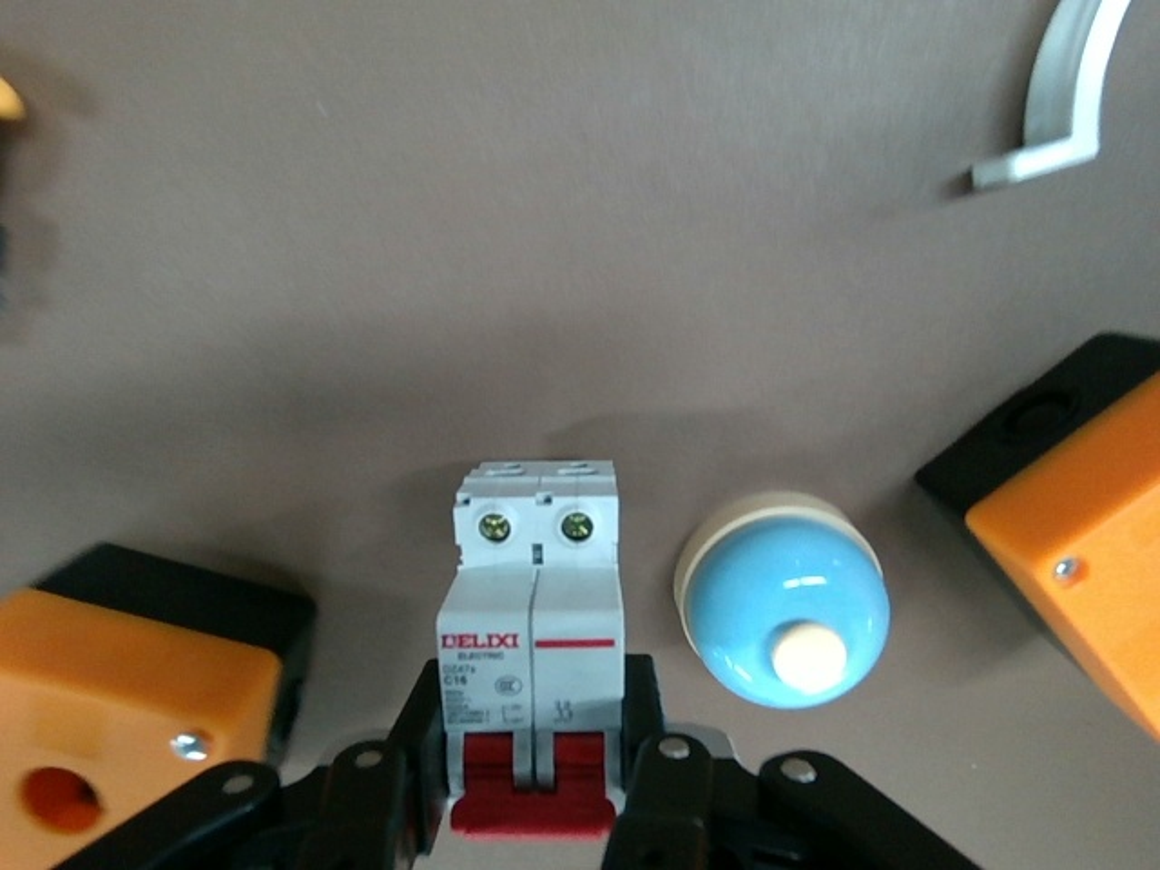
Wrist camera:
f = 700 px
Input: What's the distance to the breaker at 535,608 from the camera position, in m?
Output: 0.142m.
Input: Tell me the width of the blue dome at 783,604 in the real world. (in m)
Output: 0.062m.
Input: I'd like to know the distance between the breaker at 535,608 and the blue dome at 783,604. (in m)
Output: 0.078m.
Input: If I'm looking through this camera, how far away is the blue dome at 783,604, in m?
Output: 0.186m.
